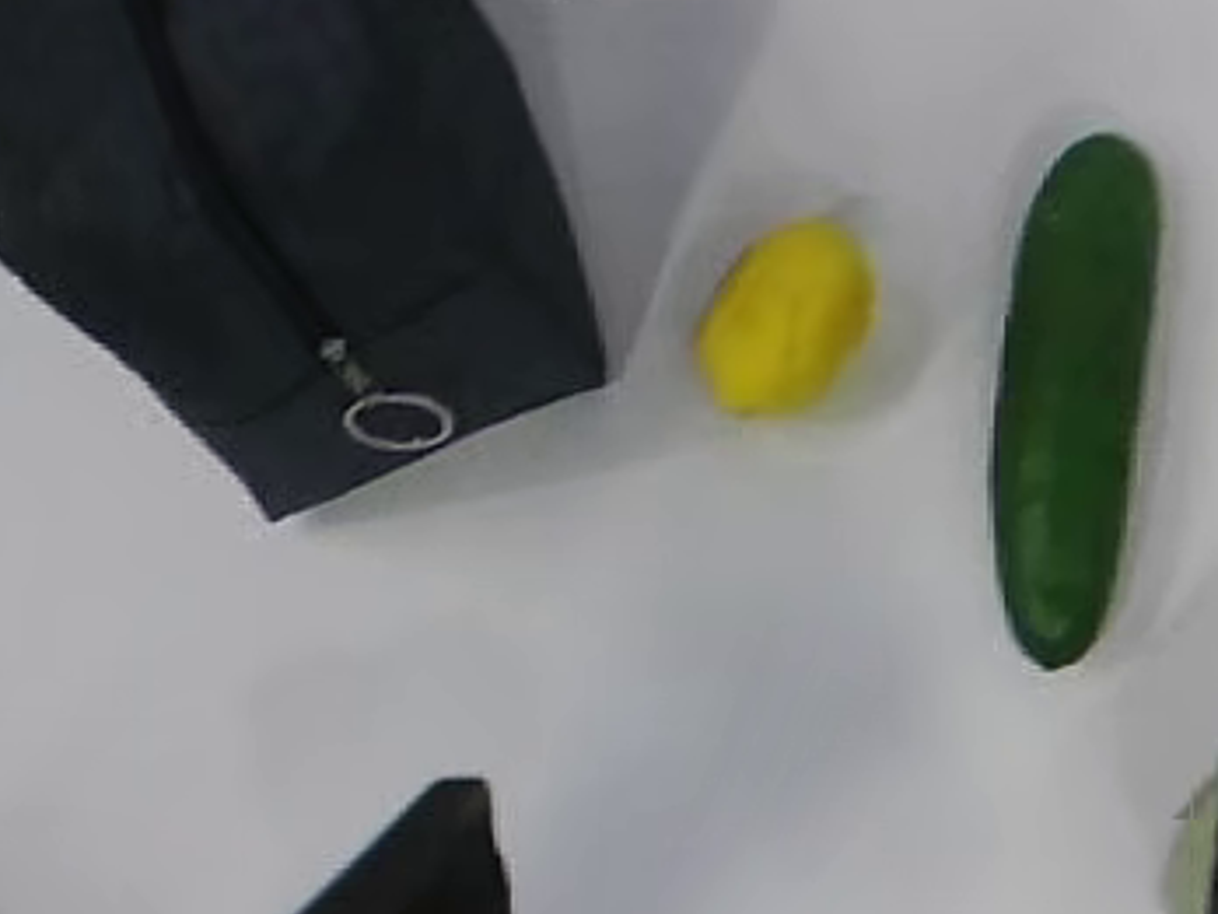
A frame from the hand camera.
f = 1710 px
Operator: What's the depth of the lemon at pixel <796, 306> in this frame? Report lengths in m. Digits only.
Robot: 0.520
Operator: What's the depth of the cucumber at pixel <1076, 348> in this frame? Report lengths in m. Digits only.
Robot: 0.503
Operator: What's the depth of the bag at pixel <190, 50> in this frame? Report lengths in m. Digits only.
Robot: 0.411
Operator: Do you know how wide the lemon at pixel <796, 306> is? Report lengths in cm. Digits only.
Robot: 4.4
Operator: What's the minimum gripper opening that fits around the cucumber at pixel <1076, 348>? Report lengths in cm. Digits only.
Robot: 4.2
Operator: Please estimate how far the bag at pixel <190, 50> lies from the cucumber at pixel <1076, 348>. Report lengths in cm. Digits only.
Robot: 24.8
